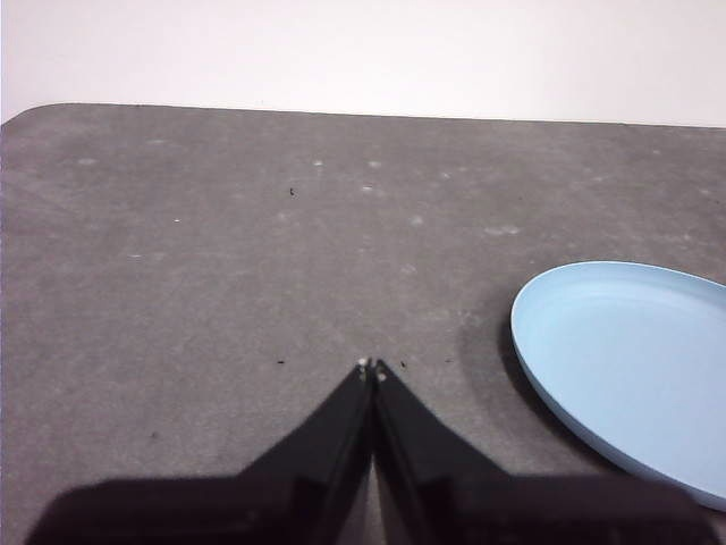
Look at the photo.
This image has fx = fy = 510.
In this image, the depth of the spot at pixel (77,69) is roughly 69.3 cm.
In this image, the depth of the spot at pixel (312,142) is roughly 64.6 cm.
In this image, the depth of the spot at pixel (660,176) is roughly 62.3 cm.
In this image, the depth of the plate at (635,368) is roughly 31.7 cm.
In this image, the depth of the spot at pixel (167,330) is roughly 32.4 cm.
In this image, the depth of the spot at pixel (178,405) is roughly 27.4 cm.
